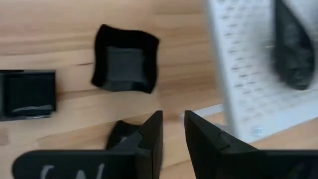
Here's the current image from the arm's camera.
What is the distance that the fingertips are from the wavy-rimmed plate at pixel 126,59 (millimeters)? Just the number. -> 171
